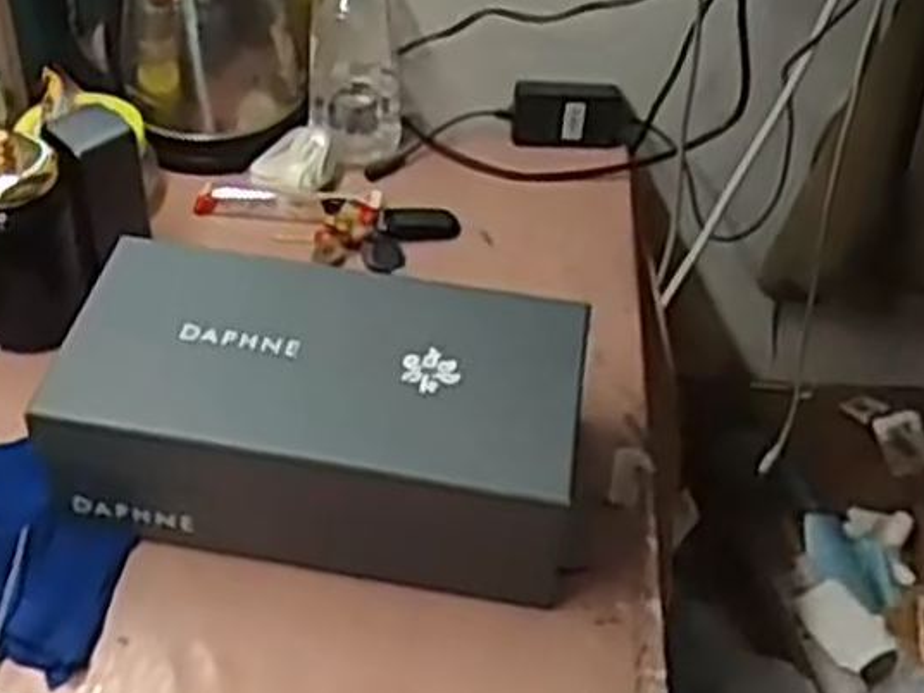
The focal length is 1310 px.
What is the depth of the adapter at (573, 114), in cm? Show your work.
Opposite edges: (509, 117), (638, 120)
Real size ≈ 10.4 cm
Size in pixels = sqrt((638 - 509)^2 + (120 - 117)^2) = 129 px
Distance from the camera = focal length * real size / size in pixels = 1310 * 10.4 / 129 = 105.6 cm
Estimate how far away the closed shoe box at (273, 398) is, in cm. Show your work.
Opposite edges: (44, 377), (578, 459)
Real size ≈ 31.8 cm
Size in pixels = sqrt((578 - 44)^2 + (459 - 377)^2) = 540 px
Distance from the camera = focal length * real size / size in pixels = 1310 * 31.8 / 540 = 77.1 cm
